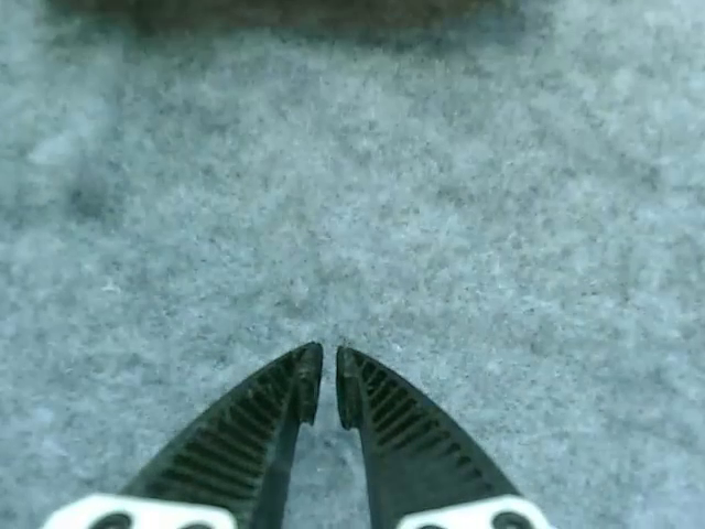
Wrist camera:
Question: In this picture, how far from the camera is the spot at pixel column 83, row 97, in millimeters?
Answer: 137 mm.

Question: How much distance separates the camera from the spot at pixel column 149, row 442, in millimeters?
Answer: 127 mm.

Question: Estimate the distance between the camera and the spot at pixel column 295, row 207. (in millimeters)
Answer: 136 mm.

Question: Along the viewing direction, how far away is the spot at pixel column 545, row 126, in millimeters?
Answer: 142 mm.

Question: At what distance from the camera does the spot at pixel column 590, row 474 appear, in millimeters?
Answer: 131 mm.

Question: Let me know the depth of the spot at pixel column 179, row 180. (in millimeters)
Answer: 135 mm.

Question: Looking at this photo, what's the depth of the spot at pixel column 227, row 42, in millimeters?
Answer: 142 mm.

